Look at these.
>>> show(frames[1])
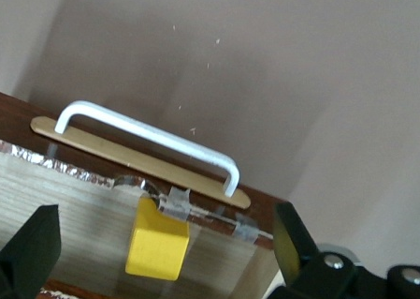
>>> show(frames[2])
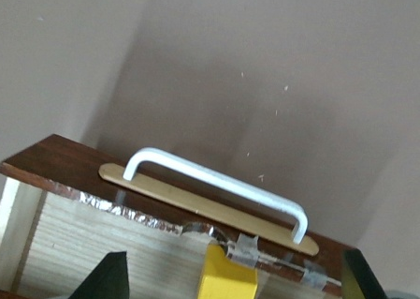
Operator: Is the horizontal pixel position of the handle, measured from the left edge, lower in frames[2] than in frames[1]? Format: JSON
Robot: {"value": "no"}
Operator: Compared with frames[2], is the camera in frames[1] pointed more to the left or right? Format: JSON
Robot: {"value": "right"}
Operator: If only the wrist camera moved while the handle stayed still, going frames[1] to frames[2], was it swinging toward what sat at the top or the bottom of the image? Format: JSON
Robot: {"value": "the top"}
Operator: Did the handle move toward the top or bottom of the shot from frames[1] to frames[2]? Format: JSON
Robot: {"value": "bottom"}
